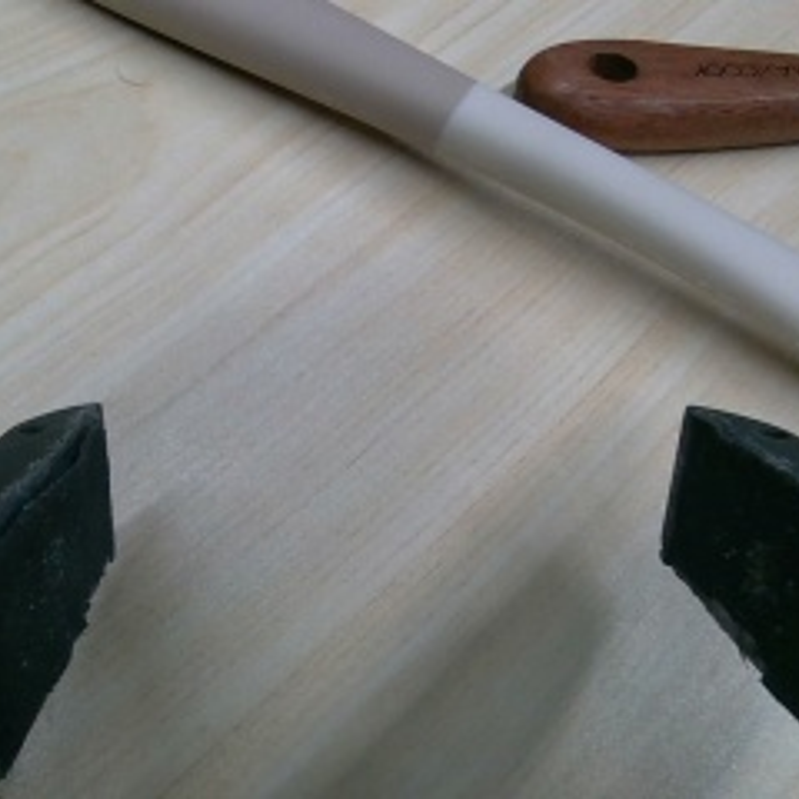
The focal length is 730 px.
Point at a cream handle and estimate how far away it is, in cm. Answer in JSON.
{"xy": [620, 201], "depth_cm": 12.4}
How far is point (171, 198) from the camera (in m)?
0.138
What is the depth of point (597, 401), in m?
0.124
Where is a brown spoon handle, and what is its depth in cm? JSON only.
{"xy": [787, 98], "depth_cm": 14.2}
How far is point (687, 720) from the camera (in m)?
0.102
